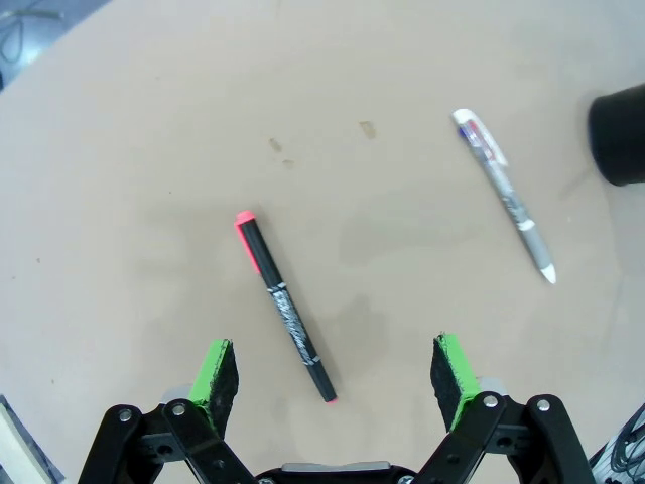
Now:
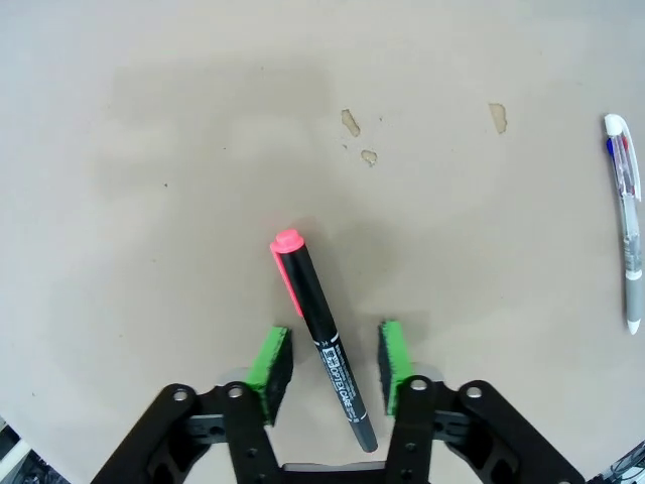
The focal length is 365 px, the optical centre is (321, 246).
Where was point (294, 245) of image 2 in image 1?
[247, 218]
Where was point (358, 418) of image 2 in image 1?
[312, 361]
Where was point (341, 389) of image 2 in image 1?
[292, 330]
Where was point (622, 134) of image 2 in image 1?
[469, 121]
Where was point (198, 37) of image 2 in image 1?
[187, 106]
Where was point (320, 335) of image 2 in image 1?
[271, 283]
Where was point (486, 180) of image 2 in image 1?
[368, 169]
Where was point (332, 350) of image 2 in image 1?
[281, 294]
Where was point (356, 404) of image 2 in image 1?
[308, 347]
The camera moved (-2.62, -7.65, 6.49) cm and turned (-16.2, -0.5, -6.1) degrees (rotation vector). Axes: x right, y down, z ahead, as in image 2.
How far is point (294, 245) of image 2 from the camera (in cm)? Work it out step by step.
Same point in image 1: (247, 218)
Lens distortion: small
Without the rotation = (247, 218) rotated by (16.2, 0.5, 6.1) degrees = (255, 101)
Disparity in y = 101 − 245 = -144 px
Pixels from centre = 101 − 246 = -145 px
Depth = (focal length × move down − pixels from centre × move ahead) / disparity = (365 × (-7.65) − (-145) × 6.49) / (-144) = (-2792.25 − (-941.05)) / (-144) = -1851.2 / (-144) = 12.9 cm
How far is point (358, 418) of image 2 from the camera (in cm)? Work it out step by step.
Same point in image 1: (312, 361)
Lens distortion: too large to triangulate
Depth by eye ≈ 16.2 cm
